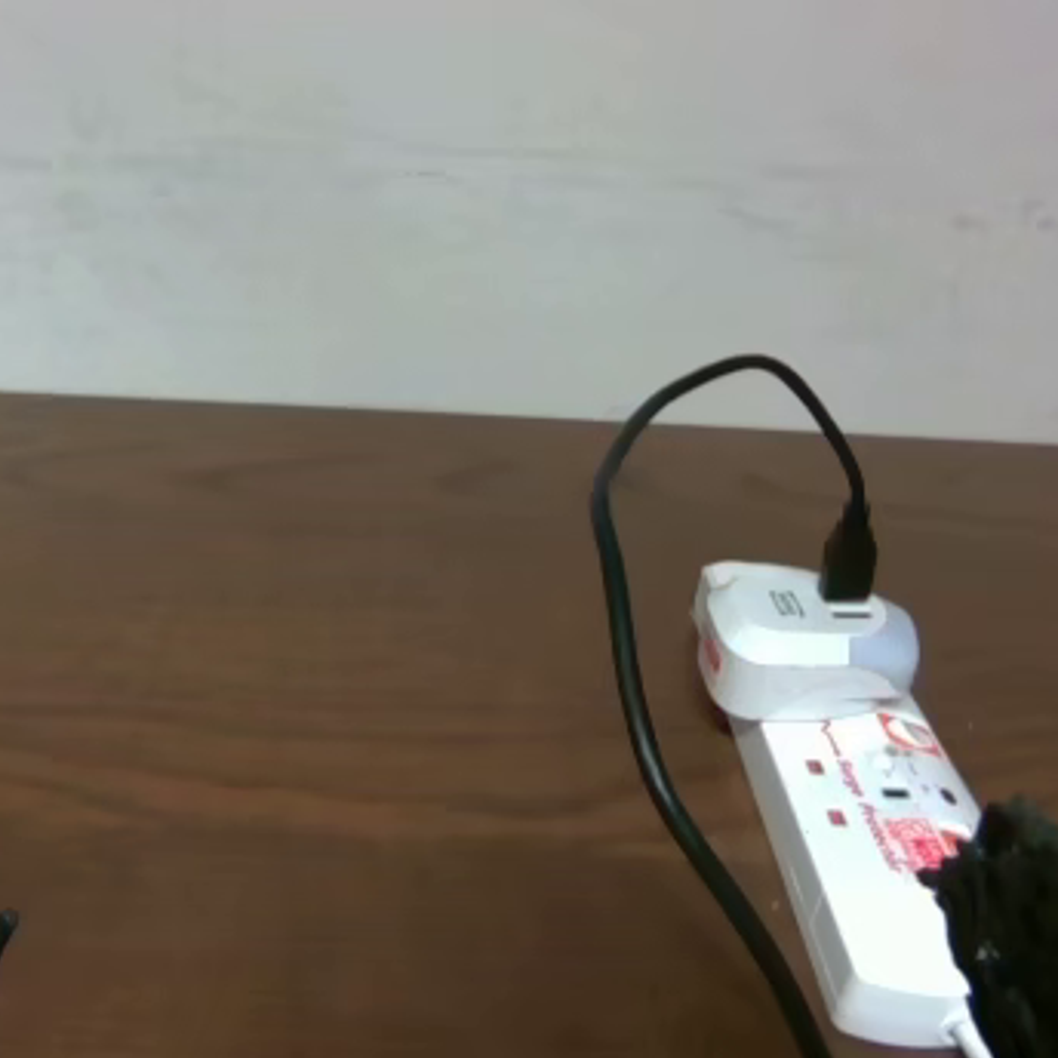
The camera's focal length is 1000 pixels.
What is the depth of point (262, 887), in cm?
30.5
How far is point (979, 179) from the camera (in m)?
0.547
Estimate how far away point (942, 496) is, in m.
0.549
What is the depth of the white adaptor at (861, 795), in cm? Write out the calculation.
Actual size ~ 15.5 cm
Edges: (776, 568), (955, 1043)
Apparent size = sqrt((955 - 776)**2 + (1043 - 568)**2) = 508 px
Depth = focal length * actual size / apparent size = 1000 * 15.5 / 508 = 30.5 cm
